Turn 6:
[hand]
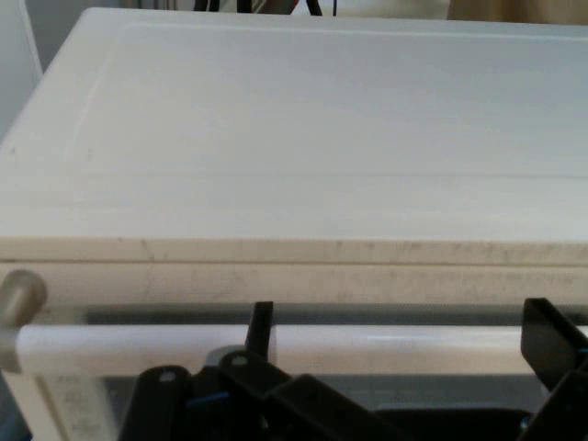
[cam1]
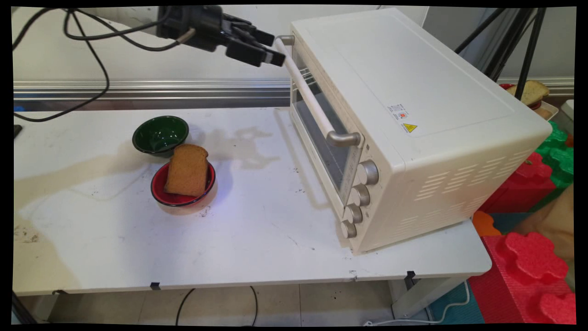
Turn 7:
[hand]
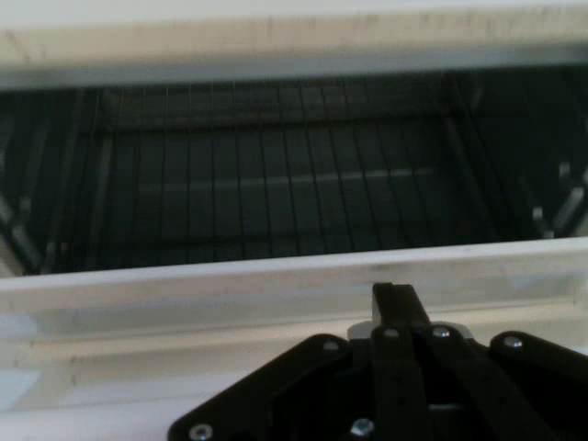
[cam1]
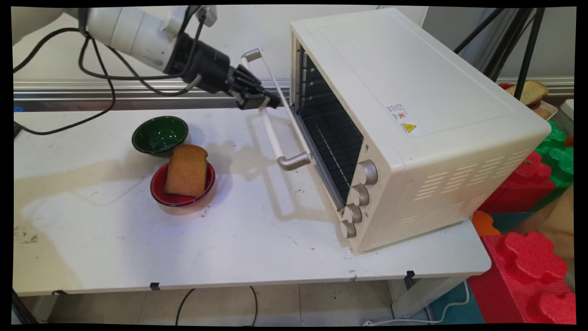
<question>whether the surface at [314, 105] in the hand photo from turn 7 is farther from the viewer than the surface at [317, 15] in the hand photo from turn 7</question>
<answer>Yes.</answer>
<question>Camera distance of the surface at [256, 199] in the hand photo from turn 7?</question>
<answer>Around 51.7 cm.</answer>
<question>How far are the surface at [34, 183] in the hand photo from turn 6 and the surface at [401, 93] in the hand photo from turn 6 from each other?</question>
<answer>About 25.1 cm apart.</answer>
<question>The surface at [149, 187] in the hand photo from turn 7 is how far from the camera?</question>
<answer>That's 52.1 cm.</answer>
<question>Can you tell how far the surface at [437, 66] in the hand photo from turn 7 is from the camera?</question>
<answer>It's 23.2 cm away.</answer>
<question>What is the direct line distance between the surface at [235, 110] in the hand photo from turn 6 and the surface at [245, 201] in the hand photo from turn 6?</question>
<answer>Looks like 10.1 cm.</answer>
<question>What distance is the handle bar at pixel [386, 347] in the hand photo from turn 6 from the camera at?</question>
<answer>25.7 cm from the camera.</answer>
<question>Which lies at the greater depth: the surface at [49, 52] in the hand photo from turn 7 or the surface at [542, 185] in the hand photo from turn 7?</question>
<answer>It's the surface at [542, 185] in the hand photo from turn 7.</answer>
